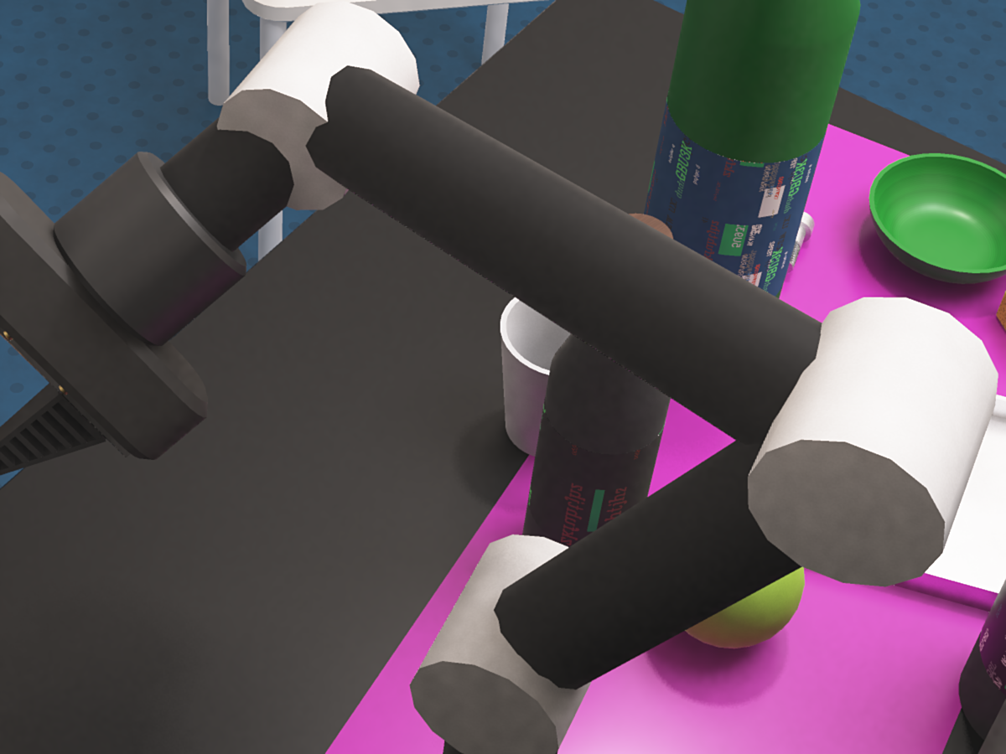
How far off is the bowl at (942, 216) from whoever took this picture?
126.6 centimetres
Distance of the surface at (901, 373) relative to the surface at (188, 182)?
35.4 centimetres
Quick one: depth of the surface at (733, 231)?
108.8 centimetres
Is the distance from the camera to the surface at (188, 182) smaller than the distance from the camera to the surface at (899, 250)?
Yes
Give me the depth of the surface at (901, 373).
61.4 centimetres
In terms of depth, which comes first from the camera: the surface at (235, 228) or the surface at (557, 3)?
The surface at (235, 228)
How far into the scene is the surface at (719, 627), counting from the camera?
99.1 centimetres
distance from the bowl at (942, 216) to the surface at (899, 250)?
7.8 centimetres
